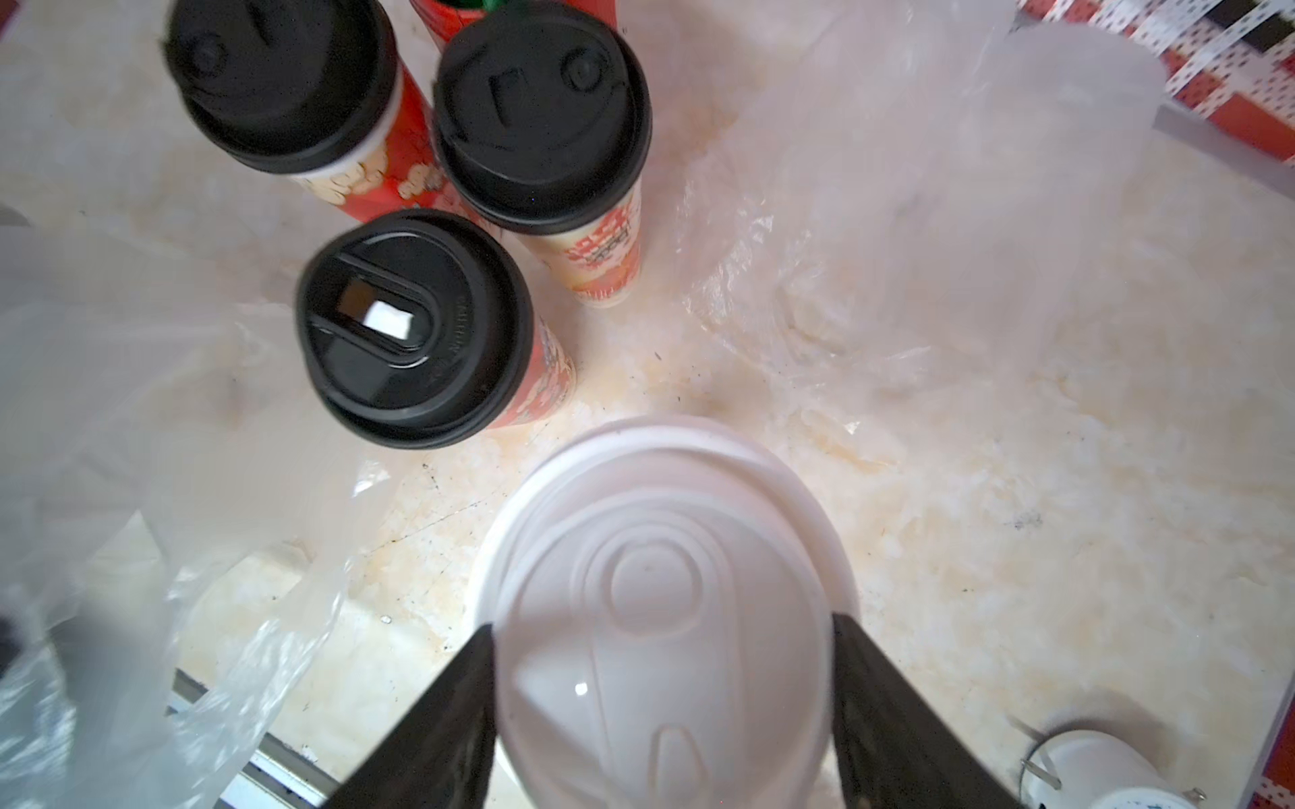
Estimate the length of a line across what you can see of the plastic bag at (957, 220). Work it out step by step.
True size ≈ 28.0 cm
Edges: (747, 110), (1074, 282)
Size in the image = √((1074 − 747)² + (282 − 110)²) = 369 px
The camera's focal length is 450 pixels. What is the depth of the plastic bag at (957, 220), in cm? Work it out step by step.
Distance = focal length × true size ÷ size in the image = 450 × 28.0 ÷ 369 = 34.1 cm
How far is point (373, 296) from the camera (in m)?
0.171
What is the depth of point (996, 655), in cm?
32.3
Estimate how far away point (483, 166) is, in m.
0.170
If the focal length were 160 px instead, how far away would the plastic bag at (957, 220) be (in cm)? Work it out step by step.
Distance = focal length × true size ÷ size in the image = 160 × 28.0 ÷ 369 = 12.1 cm
